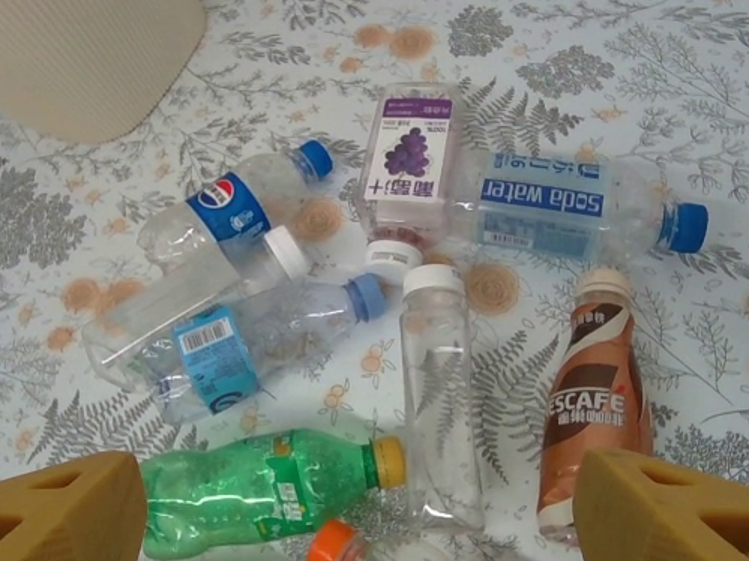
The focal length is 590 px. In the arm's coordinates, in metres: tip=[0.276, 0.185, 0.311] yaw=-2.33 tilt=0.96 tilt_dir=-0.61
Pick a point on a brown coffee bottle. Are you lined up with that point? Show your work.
Brown coffee bottle: at (596, 402)
Where the gripper would land if lowered vertically: (465, 549)
Gap right in the image ~ 0.079 m
Gap up in the image ~ 0.069 m
Image right, in the arm's axes = (cos(yaw), sin(yaw)) = (cos(-2.33), sin(-2.33)) = (-0.688, -0.725)
Image up, in the arm's axes = (-sin(yaw), cos(yaw)) = (0.725, -0.688)
Move = gap right * image right + gap up * image up = 0.079 * (-0.688, -0.725) + 0.069 * (0.725, -0.688) = (-0.004, -0.105) m
Target = tip + move = (0.276, 0.185) + (-0.004, -0.105) = (0.272, 0.080) m
Length of the move = sqrt((-0.004)**2 + (-0.105)**2) = 0.105 m
Lined up (within 0.02 m)? 0.105 >= 0.02, so no
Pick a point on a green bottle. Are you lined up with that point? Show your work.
Green bottle: at (264, 485)
Where the gripper would land if lowered vertically: (465, 549)
Gap right in the image ~ -0.107 m
Gap up in the image ~ 0.033 m
Image right, in the arm's axes = (cos(yaw), sin(yaw)) = (cos(-2.33), sin(-2.33)) = (-0.688, -0.725)
Image up, in the arm's axes = (-sin(yaw), cos(yaw)) = (0.725, -0.688)
Move = gap right * image right + gap up * image up = -0.107 * (-0.688, -0.725) + 0.033 * (0.725, -0.688) = (0.098, 0.055) m
Target = tip + move = (0.276, 0.185) + (0.098, 0.055) = (0.374, 0.240) m
Length of the move = sqrt(0.098**2 + 0.055**2) = 0.112 m
Lined up (within 0.02 m)? 0.112 >= 0.02, so no
